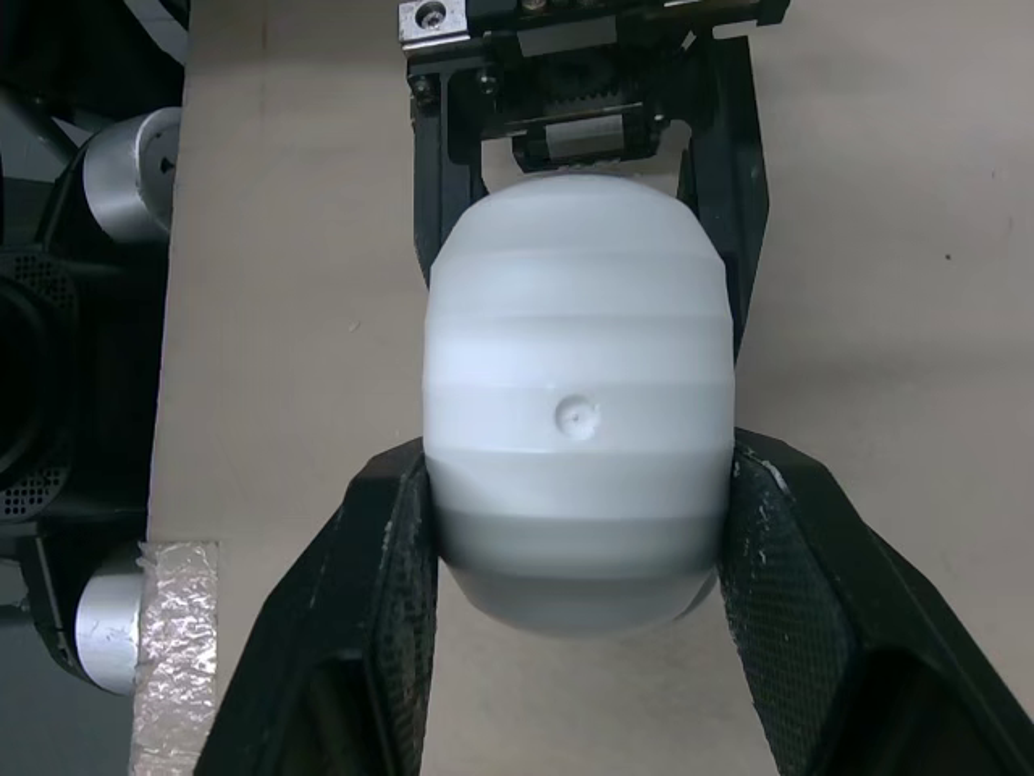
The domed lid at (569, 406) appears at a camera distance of 3 in.
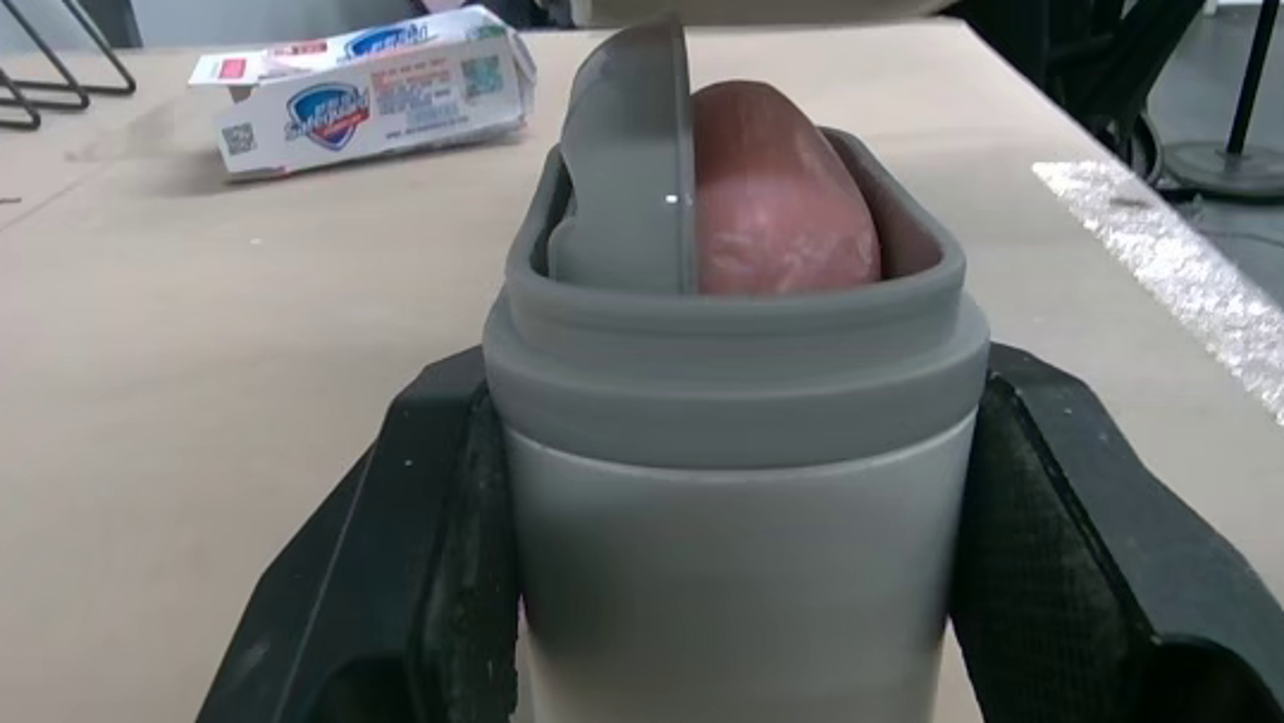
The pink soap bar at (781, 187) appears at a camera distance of 3 in.
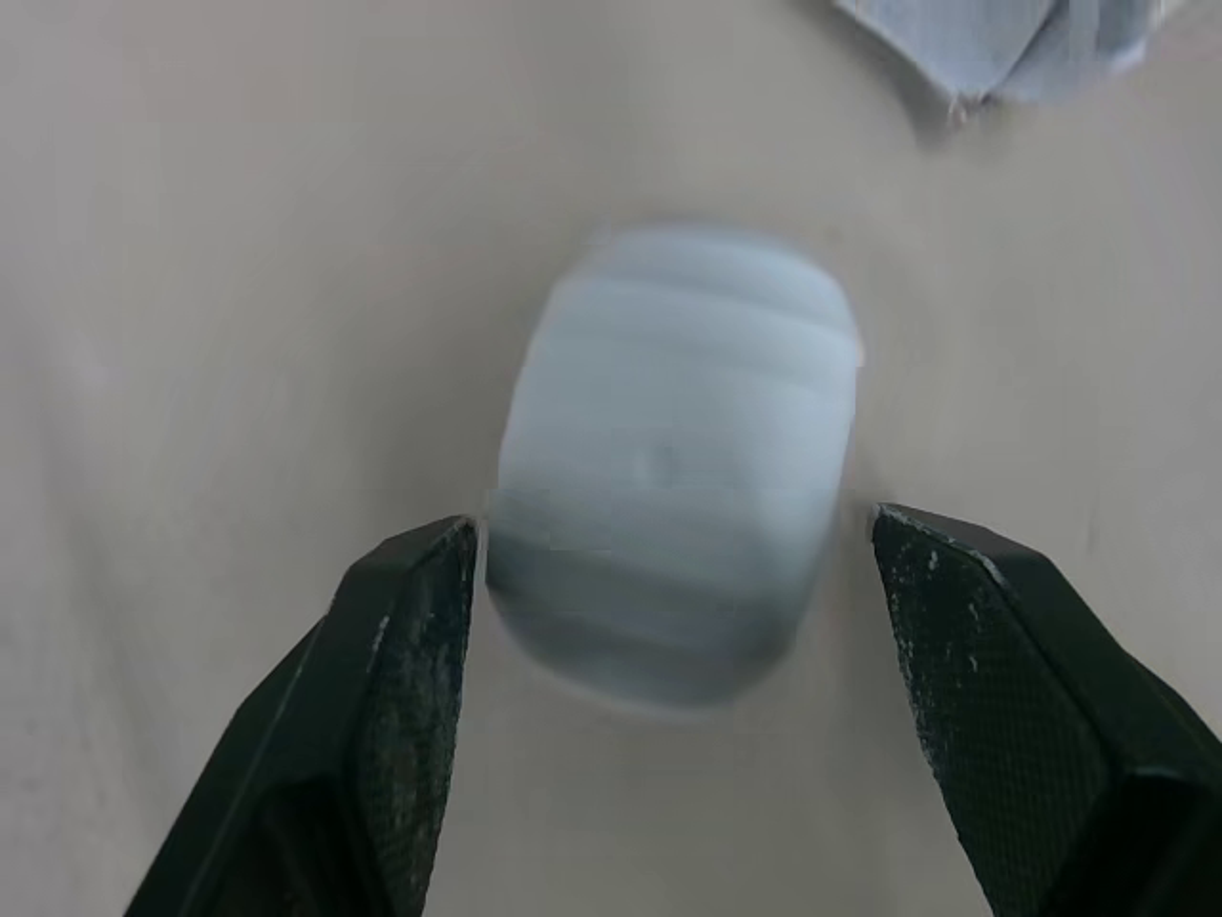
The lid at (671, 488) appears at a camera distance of 3 in.
